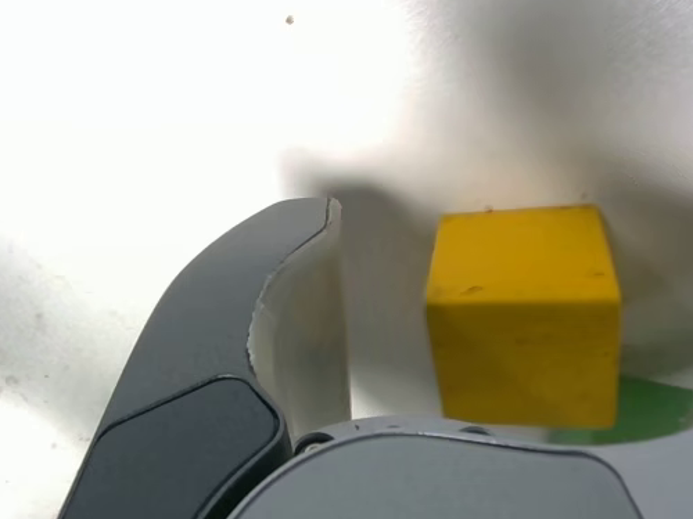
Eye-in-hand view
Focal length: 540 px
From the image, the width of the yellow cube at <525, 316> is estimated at 40 millimeters.
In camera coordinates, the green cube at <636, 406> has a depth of 160 millimeters.
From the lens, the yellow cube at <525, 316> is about 117 millimeters away.
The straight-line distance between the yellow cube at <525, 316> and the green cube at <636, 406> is 72 millimeters.
